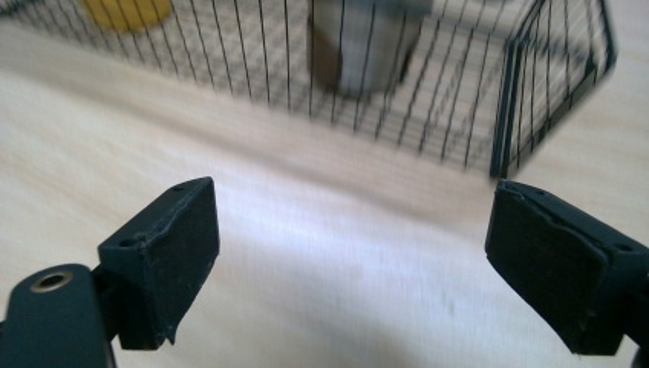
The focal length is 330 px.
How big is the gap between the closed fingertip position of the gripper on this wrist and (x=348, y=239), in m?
0.049

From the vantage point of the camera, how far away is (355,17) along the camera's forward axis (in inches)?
6.60

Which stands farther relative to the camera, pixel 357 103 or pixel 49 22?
pixel 49 22

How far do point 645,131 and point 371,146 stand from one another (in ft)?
0.576

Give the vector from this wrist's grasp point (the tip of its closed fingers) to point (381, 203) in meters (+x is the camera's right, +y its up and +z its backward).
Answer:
(0.021, -0.003, -0.057)

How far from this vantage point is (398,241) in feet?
0.518

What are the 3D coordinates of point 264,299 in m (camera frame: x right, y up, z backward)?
(-0.025, -0.049, -0.140)

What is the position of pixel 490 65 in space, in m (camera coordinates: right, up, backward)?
(0.120, 0.085, -0.238)

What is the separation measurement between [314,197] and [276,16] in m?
0.170

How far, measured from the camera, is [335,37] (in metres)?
0.180

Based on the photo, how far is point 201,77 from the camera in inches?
8.61

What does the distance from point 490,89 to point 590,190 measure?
0.086 m

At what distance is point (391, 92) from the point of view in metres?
0.215

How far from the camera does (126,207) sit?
16.2 cm

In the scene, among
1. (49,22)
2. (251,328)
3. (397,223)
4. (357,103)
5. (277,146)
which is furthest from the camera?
(49,22)

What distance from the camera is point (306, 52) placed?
228mm

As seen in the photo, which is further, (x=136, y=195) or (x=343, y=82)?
(x=343, y=82)

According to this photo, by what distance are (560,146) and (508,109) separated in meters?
0.037

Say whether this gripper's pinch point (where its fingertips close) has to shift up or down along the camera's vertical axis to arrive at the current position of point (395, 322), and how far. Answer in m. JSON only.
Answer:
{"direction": "down", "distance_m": 0.051}

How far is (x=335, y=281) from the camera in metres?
0.146

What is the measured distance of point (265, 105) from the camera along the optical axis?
20.6cm

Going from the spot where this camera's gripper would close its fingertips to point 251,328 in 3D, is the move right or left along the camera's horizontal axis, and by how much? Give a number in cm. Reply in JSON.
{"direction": "left", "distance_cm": 3.8}

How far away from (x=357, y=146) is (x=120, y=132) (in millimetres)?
136

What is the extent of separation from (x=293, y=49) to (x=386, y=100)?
8.0 centimetres

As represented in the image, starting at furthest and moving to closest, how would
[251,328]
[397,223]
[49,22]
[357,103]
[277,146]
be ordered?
[49,22]
[357,103]
[277,146]
[397,223]
[251,328]

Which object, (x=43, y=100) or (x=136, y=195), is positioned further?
(x=43, y=100)

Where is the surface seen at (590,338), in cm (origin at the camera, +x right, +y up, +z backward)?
(5.2, -3.0, -6.5)
